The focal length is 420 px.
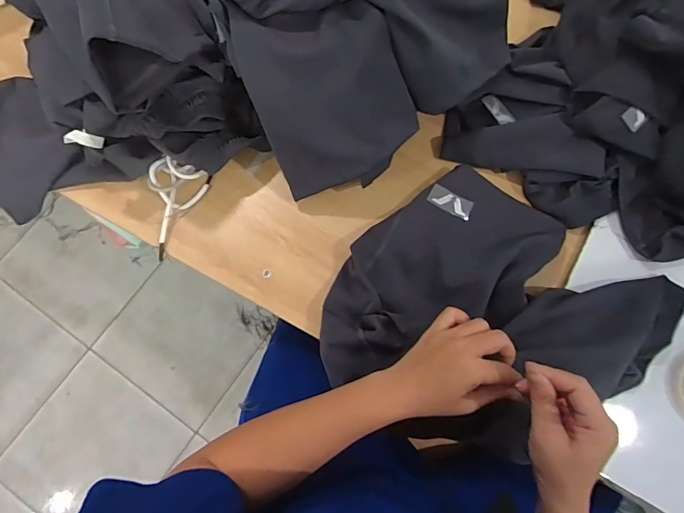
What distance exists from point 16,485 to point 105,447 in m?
0.251

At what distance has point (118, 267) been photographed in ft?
4.124

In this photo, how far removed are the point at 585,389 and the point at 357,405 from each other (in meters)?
0.201

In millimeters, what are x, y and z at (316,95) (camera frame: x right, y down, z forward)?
(-27, -170, 440)

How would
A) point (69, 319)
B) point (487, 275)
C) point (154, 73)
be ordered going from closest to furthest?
point (154, 73)
point (487, 275)
point (69, 319)

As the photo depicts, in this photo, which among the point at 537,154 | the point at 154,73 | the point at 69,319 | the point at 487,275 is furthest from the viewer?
the point at 69,319

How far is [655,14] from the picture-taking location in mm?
485

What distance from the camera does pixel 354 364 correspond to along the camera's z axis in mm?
475

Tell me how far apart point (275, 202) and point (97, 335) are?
3.195ft

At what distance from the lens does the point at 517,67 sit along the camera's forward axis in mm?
568

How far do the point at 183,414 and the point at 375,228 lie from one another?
96.0 cm

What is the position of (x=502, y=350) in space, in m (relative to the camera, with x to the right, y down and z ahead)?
(0.159, 0.093, 0.413)

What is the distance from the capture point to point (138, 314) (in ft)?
4.046

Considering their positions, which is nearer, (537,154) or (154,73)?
(154,73)

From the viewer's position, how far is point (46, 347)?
1.232m

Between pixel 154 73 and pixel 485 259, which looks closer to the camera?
pixel 154 73

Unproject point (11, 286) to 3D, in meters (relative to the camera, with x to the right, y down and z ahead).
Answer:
(-1.013, 0.092, 1.267)

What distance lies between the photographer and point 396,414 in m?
0.399

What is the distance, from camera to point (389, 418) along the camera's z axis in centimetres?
40.0

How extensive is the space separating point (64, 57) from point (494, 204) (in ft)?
1.676

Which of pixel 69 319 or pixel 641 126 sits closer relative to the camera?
pixel 641 126

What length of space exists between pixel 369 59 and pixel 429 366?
0.312 meters

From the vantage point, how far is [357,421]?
1.323 ft
